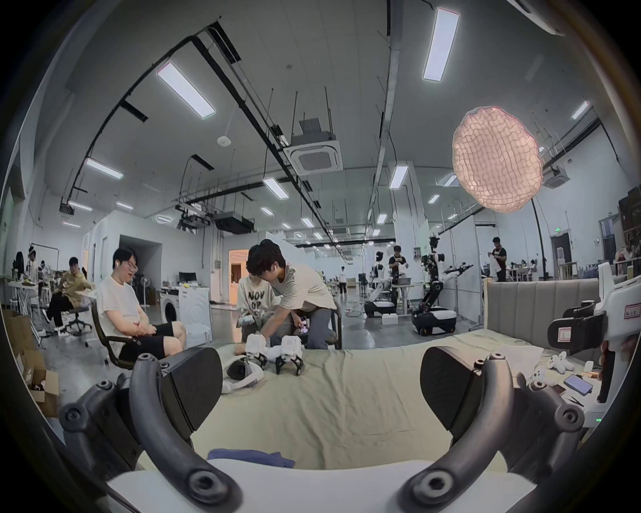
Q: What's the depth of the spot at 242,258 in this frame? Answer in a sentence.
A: The spot at 242,258 is at a depth of 7403 millimeters.
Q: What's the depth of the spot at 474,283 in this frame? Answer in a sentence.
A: The spot at 474,283 is at a depth of 2401 millimeters.
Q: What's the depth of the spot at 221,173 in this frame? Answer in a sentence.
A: The spot at 221,173 is at a depth of 5967 millimeters.
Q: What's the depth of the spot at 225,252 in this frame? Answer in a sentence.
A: The spot at 225,252 is at a depth of 7357 millimeters.
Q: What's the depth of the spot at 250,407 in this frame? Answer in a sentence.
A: The spot at 250,407 is at a depth of 517 millimeters.
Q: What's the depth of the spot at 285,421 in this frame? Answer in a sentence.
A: The spot at 285,421 is at a depth of 459 millimeters.
